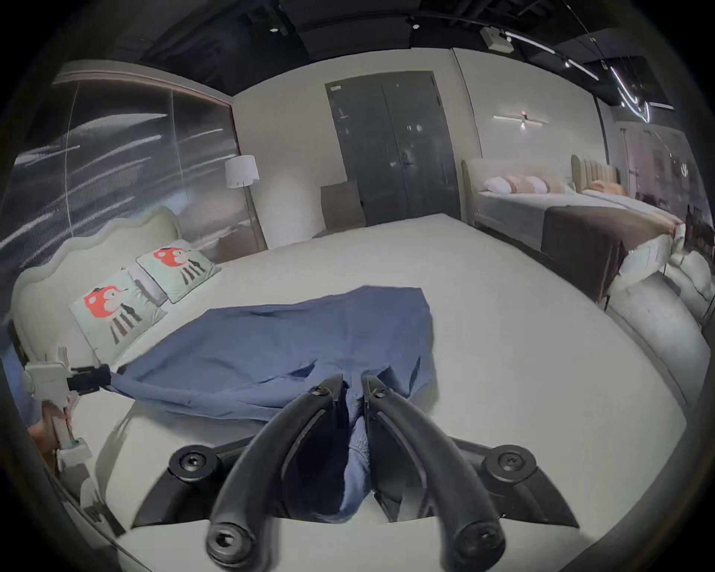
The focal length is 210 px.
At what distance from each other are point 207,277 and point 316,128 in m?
2.31

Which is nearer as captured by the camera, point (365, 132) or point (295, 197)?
point (365, 132)

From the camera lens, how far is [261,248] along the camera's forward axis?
2.69 metres

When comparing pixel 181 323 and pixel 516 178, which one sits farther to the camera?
pixel 516 178

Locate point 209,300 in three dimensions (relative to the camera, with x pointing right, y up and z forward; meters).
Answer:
(-0.596, -0.053, 0.722)

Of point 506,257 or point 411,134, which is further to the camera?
point 411,134

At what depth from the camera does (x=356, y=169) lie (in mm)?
2434

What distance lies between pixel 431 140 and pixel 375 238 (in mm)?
2264

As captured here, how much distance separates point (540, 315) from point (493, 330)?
0.355 ft

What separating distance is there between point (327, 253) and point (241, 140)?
276.9 centimetres

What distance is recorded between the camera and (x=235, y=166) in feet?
5.63

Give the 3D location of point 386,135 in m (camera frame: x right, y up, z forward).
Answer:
(0.372, 1.914, 2.220)

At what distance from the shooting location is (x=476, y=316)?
0.33 metres

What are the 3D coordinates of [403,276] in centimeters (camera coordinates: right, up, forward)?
(11.9, 2.8, 54.0)

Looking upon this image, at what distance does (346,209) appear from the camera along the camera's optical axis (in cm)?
183.9

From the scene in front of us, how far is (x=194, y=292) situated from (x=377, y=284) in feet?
3.19

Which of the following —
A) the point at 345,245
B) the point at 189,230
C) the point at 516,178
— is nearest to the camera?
the point at 345,245

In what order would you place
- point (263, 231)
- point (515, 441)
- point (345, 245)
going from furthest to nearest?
point (263, 231) → point (345, 245) → point (515, 441)

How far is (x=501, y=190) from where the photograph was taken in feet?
6.22

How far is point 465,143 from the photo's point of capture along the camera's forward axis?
2.16 meters

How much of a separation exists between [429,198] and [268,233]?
7.421ft

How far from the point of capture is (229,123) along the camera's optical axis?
2.03m

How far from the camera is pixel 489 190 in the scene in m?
2.13
